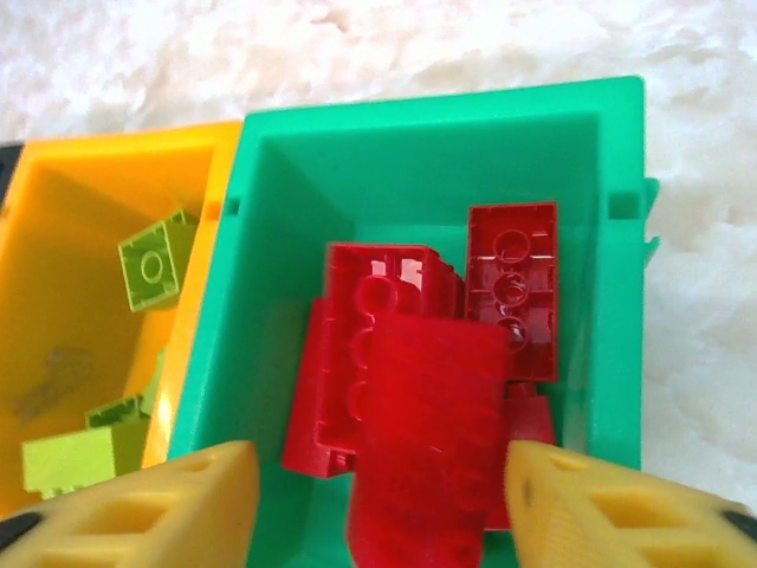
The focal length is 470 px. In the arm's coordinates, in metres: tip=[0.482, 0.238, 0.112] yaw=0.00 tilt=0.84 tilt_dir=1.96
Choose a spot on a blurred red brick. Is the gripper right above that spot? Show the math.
Blurred red brick: at (426, 438)
Going straight down, the gripper lands at: (414, 460)
Error right in the picture ≈ 0.004 m
Error up in the picture ≈ 0.005 m
Picture right, in the arm's axes = (cos(yaw), sin(yaw)) = (cos(0.00), sin(0.00)) = (1.000, 0.000)
Picture up, in the arm's axes = (-sin(yaw), cos(yaw)) = (0.000, 1.000)
Move = error right × picture right + error up × picture up = 0.004 × (1.000, 0.000) + 0.005 × (0.000, 1.000) = (0.004, 0.005) m
Goal = tip + move = (0.482, 0.238) + (0.004, 0.005) = (0.486, 0.243) m
Distance to move = √(0.004² + 0.005²) = 0.006 m
Lined up (within 0.02 m)? 0.006 < 0.02, so yes
